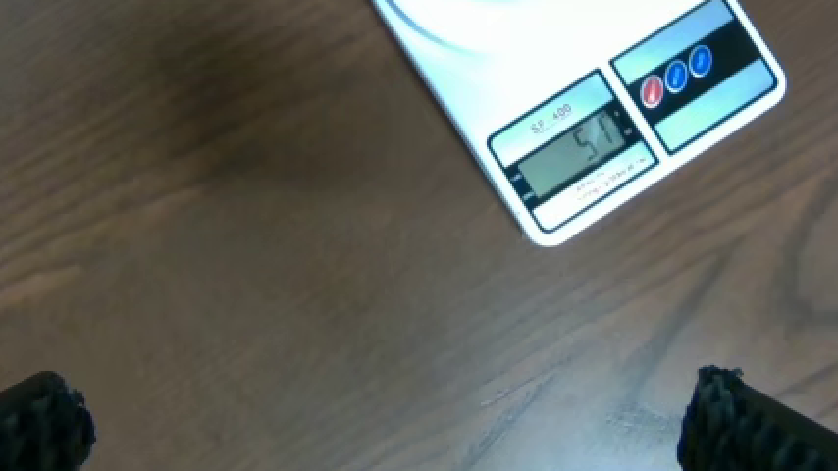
Counting only the direction the gripper points, the scale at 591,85 is ahead of the jaw tips by 23.2 centimeters.
Looking down the gripper's axis, the fingertips are behind the display at 583,148 by 21.8 centimeters.
With respect to the fingers, the display at 583,148 is located on the right.
The TCP must translate sideways to align with the scale, by 9.9 centimeters right.
